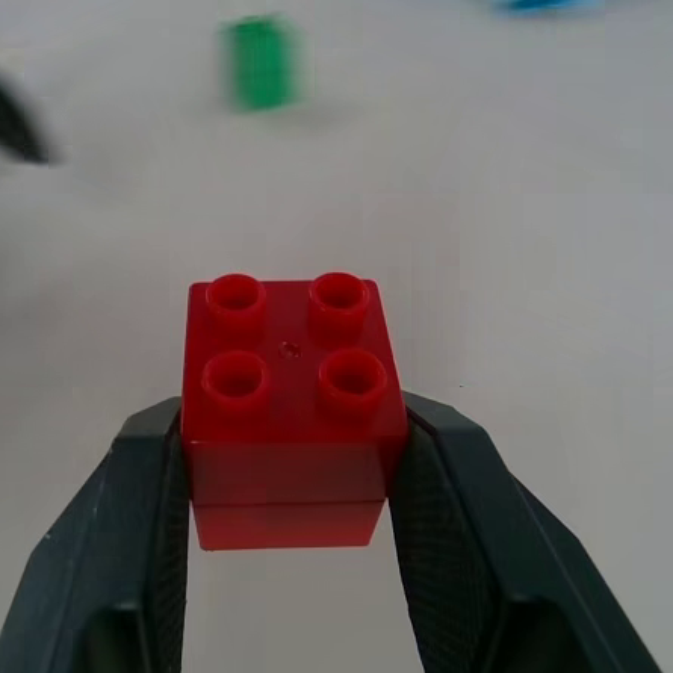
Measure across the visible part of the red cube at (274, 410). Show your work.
True size: about 3.1 cm
Opposite edges: (181, 412), (404, 409)
Size in pixels = sqrt((404 - 181)^2 + (412 - 409)^2) = 223 px
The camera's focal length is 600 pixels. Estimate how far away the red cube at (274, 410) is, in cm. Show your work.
Distance = focal length * true size / size in pixels = 600 * 3.1 / 223 = 8.3 cm
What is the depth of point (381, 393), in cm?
8.0
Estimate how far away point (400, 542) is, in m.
0.09
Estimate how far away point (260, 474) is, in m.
0.09
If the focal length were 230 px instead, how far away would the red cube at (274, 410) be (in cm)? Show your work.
Distance = focal length * true size / size in pixels = 230 * 3.1 / 223 = 3.2 cm
